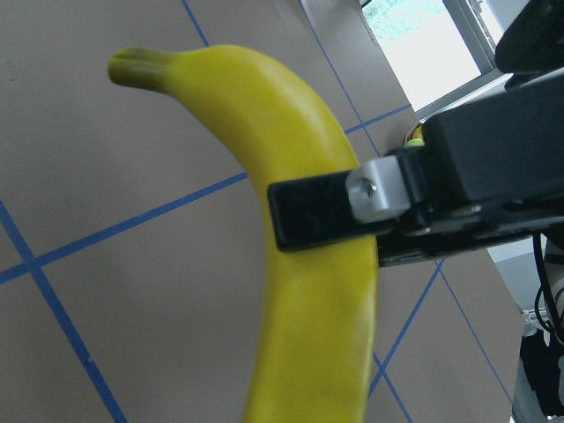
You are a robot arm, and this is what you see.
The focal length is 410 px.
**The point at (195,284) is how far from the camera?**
49.5 cm

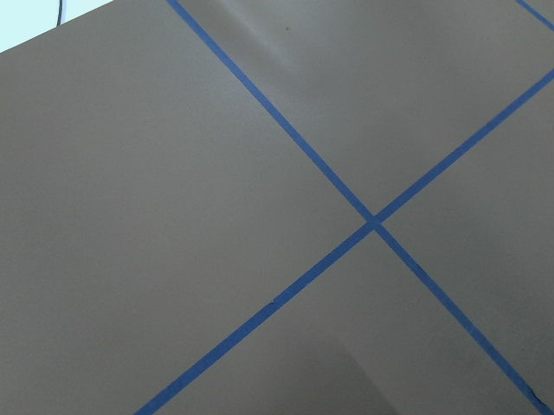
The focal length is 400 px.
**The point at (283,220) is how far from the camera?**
40.8 cm

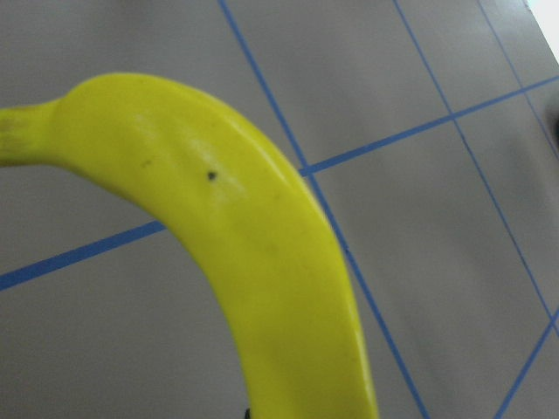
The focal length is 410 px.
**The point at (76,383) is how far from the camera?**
28.4 cm

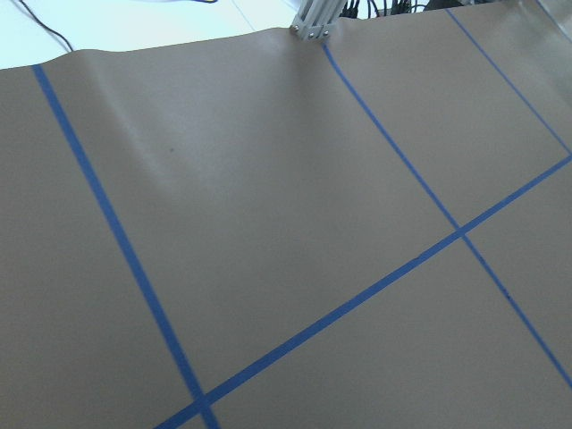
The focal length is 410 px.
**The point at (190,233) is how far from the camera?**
42.6 cm

